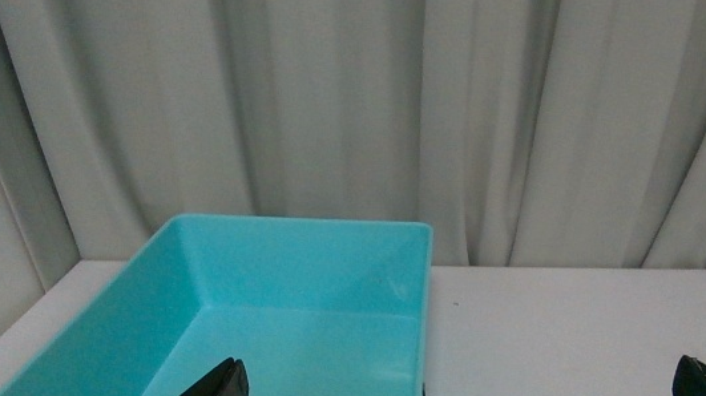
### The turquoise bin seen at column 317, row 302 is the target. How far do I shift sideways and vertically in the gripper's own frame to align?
9.4 cm left / 24.0 cm down

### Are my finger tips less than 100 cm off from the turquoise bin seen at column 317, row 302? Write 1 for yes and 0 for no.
1

